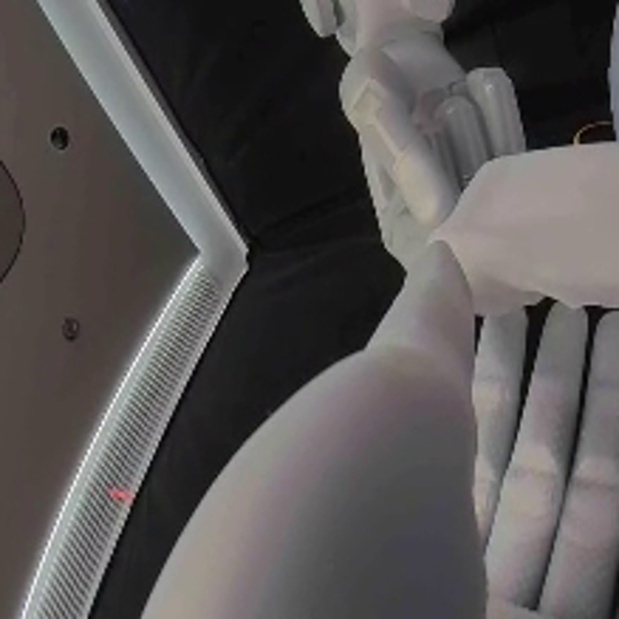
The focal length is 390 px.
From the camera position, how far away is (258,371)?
49.52 inches

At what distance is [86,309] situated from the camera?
1261mm

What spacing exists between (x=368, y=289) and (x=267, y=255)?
2.237 feet

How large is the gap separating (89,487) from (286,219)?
3.661 feet

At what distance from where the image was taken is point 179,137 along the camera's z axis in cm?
156.4

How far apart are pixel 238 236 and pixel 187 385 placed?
0.59m

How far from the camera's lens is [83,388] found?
1229 mm

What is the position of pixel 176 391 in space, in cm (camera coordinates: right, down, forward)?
(-51.3, 23.4, 143.8)

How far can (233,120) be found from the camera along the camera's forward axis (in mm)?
1486

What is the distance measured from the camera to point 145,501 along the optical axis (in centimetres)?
123.4

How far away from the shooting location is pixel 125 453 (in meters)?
1.28

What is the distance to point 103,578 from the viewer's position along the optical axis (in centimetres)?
113.1

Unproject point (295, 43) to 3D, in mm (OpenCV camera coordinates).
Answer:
(-72, -722, 1237)

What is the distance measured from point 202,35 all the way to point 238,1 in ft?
0.62

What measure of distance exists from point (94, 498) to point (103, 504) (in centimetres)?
3.4

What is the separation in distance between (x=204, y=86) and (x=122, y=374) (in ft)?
2.98

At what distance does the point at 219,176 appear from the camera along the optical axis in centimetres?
166.4

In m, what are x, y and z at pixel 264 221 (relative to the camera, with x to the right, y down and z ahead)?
(-0.201, -0.308, 1.707)
